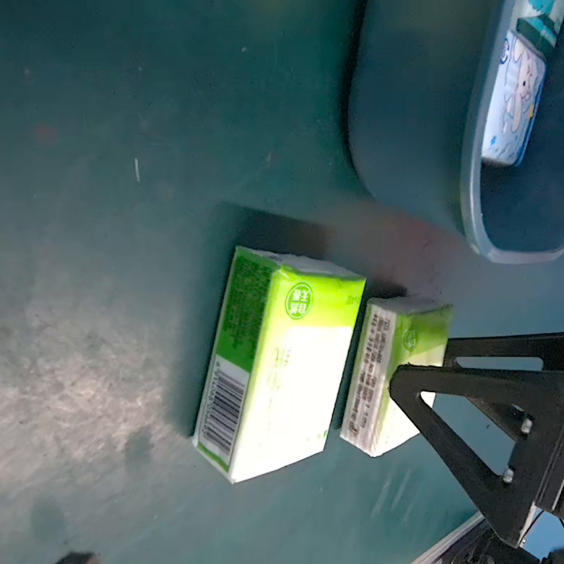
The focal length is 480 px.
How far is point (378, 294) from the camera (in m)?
0.25
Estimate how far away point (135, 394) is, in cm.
16.1
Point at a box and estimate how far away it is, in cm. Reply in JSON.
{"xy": [290, 305], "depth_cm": 16.5}
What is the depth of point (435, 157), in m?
0.16
